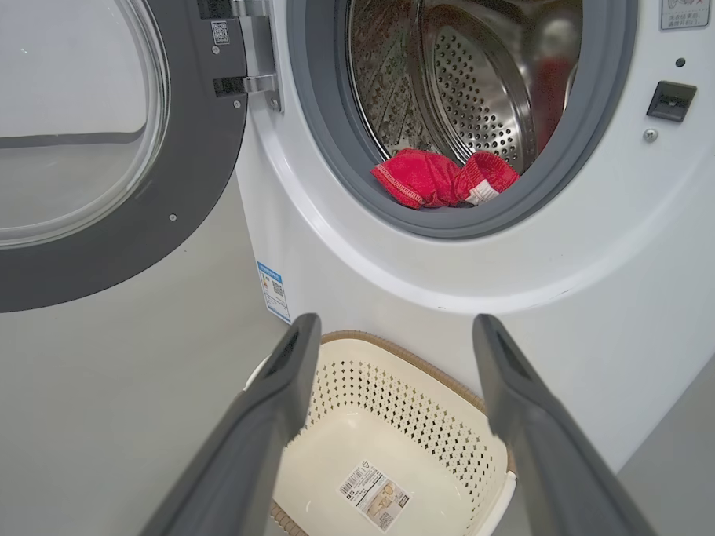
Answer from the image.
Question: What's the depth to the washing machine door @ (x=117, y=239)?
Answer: 0.418 m

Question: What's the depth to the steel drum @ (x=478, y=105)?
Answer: 0.646 m

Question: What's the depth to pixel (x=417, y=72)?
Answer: 0.650 m

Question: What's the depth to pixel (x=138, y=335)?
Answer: 0.705 m

